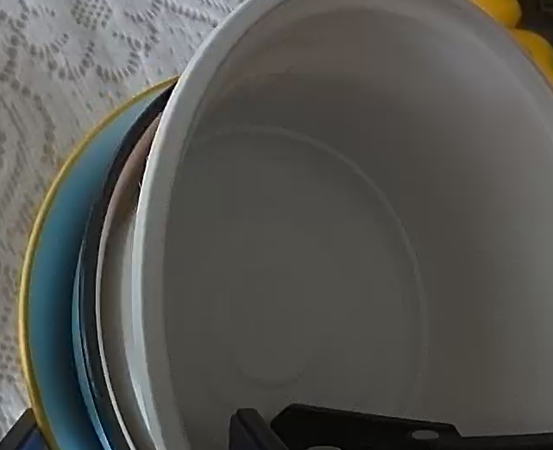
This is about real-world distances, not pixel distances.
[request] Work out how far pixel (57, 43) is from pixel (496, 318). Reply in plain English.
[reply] The straight-line distance between pixel (57, 43) and pixel (496, 318) is 189 mm.
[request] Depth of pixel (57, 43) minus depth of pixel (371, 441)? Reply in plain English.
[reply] Pixel (57, 43) sits deeper in the scene than pixel (371, 441), by 92 mm.
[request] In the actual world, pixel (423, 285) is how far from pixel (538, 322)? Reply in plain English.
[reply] The distance from pixel (423, 285) to pixel (538, 322) is 37 mm.
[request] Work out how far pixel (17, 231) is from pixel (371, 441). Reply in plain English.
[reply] The straight-line distance between pixel (17, 231) and pixel (371, 441) is 141 mm.
